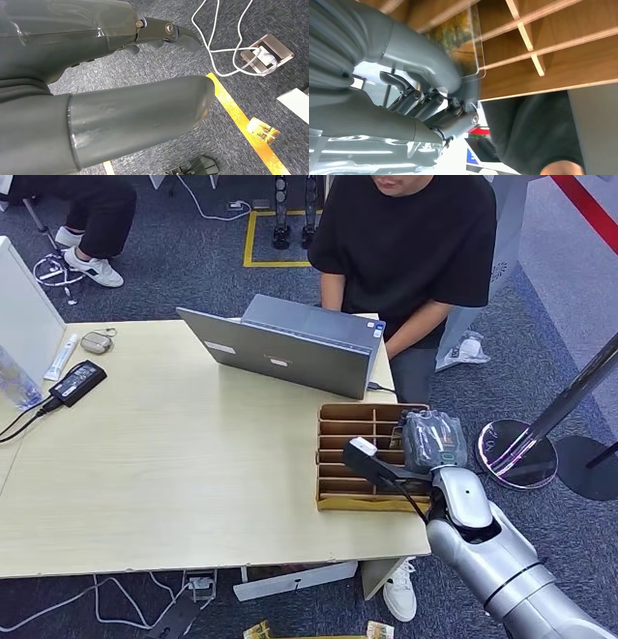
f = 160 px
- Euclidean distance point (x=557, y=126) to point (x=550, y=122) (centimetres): 2.7
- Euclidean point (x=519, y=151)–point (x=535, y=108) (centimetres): 18.3
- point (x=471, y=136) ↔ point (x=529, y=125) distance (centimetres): 69.7
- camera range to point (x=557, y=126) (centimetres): 58.9
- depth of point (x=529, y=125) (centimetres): 61.7
